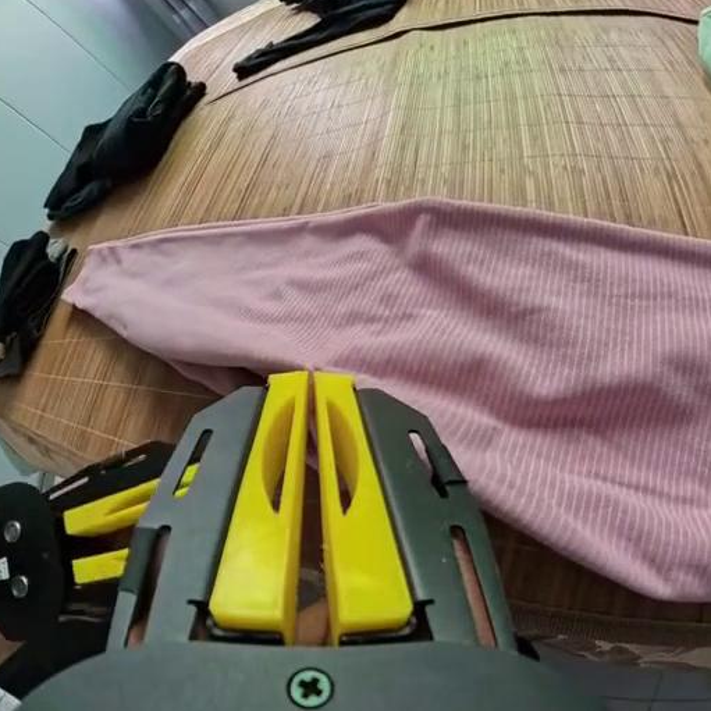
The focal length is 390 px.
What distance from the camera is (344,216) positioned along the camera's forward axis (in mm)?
346

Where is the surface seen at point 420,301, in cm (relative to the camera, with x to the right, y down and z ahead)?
(4.9, -4.0, 28.6)

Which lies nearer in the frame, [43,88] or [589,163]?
[589,163]

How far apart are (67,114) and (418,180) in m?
2.02

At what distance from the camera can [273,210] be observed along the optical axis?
449mm

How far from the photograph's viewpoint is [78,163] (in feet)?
2.63

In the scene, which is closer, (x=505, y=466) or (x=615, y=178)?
(x=505, y=466)

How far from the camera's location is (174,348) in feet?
1.17

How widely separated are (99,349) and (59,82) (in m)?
1.87

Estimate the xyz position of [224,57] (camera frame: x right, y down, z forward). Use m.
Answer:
(-0.351, -0.874, 0.902)

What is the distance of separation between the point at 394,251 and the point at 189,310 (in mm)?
227

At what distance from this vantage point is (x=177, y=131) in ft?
2.46

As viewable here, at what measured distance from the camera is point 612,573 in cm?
16.1

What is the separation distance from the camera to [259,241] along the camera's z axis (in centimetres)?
40.5

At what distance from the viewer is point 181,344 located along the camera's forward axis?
1.168ft

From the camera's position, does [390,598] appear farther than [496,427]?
No

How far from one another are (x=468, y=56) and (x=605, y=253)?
391mm

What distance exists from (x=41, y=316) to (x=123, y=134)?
42.8 centimetres

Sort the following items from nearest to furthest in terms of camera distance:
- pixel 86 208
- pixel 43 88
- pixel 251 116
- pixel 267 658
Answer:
pixel 267 658, pixel 251 116, pixel 86 208, pixel 43 88

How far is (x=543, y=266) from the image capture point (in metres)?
0.26

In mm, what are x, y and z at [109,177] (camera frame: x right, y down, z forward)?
(-566, -435, 748)

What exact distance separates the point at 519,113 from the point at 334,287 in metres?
0.29

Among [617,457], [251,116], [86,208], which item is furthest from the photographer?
[86,208]
